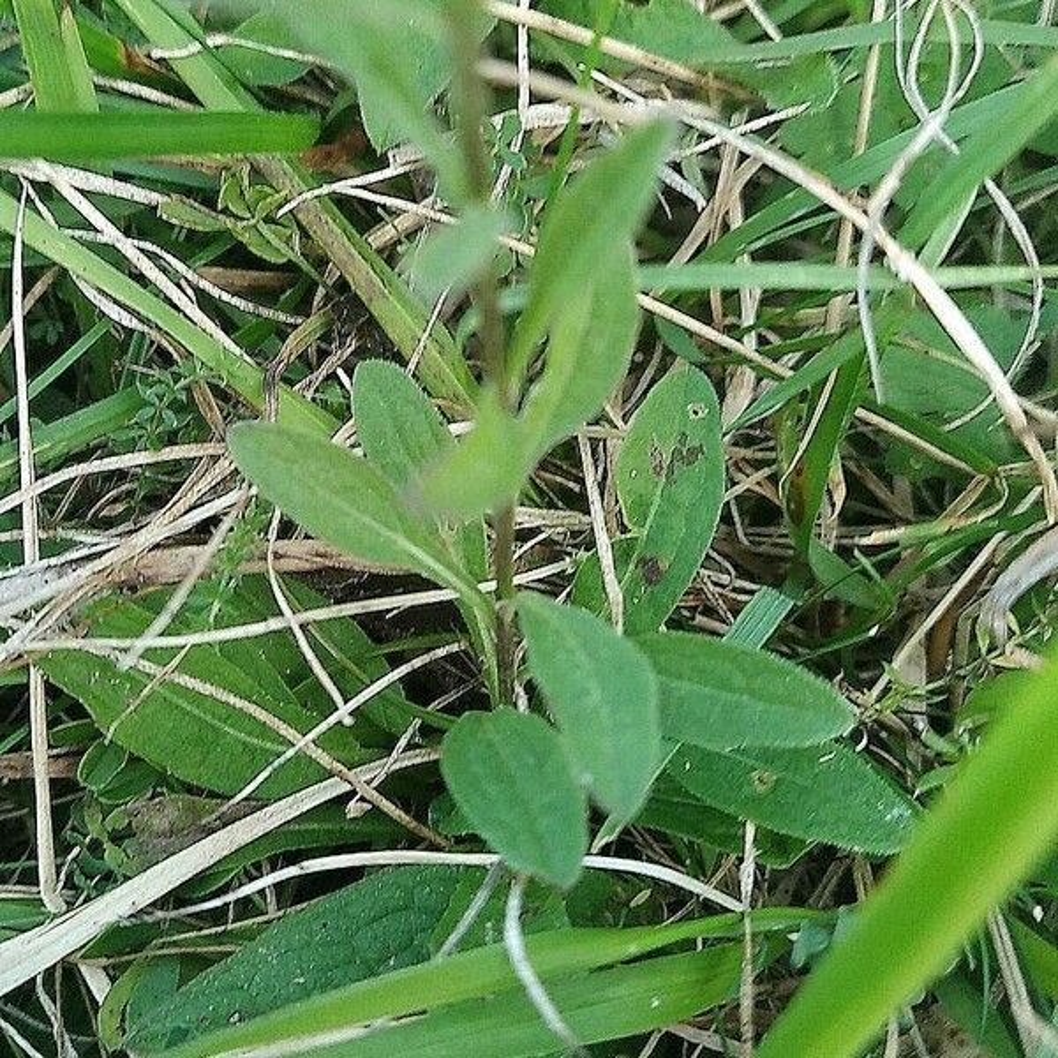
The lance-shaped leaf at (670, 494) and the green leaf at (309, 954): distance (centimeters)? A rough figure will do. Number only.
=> 8
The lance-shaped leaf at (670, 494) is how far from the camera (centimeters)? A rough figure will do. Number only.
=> 28
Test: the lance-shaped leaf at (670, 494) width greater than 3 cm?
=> no
